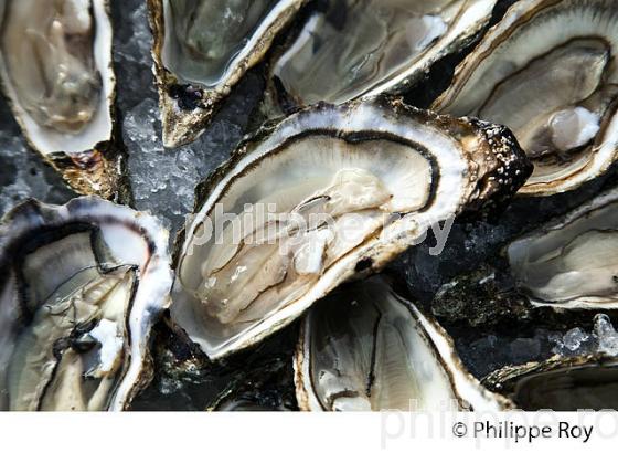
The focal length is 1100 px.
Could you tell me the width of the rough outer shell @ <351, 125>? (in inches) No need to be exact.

About 2 inches.

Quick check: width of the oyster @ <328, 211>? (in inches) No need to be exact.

About 2 inches.

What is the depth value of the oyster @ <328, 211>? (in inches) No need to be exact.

Roughly 12 inches from the viewpoint.

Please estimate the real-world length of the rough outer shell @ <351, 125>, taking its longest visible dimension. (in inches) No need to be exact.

About 4 inches.

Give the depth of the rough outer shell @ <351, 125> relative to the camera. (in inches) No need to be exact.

12 inches from the camera.

